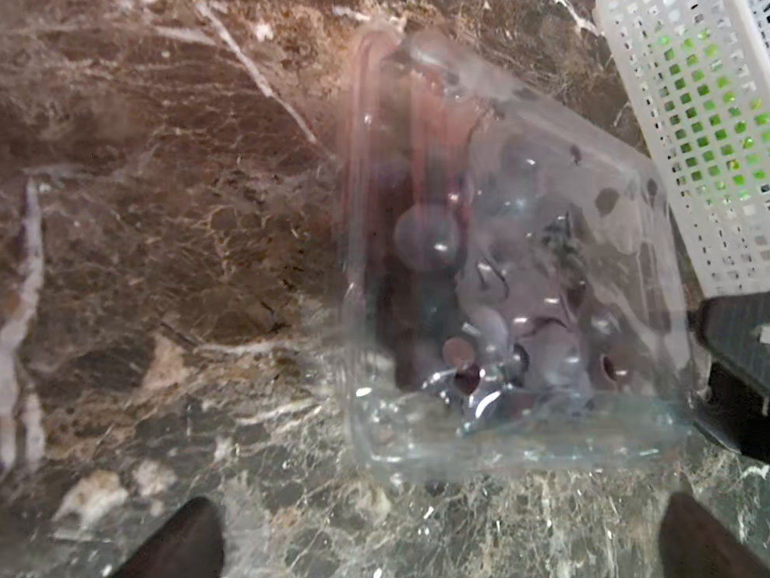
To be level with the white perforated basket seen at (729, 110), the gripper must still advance 27.9 cm.
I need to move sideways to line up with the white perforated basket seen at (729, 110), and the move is 19.5 cm to the right.
